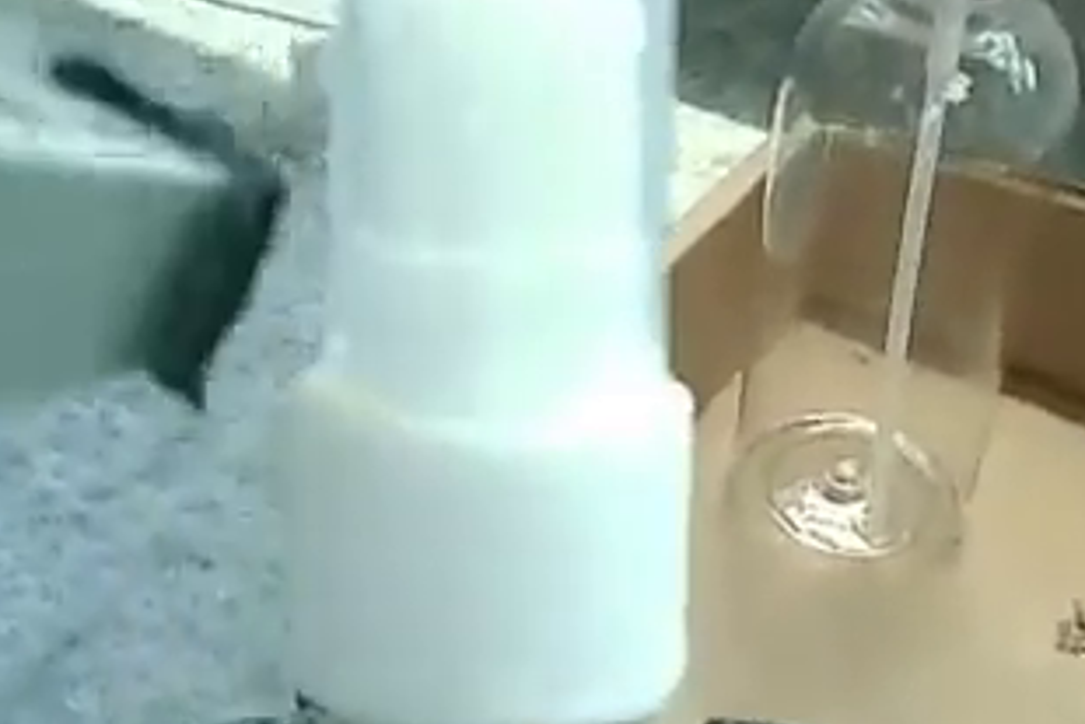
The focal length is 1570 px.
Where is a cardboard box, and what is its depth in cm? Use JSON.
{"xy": [967, 680], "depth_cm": 24.6}
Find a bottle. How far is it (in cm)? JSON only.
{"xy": [936, 71], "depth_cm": 20.8}
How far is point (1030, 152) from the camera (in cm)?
21.0
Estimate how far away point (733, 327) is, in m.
0.287
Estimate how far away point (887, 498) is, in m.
0.255
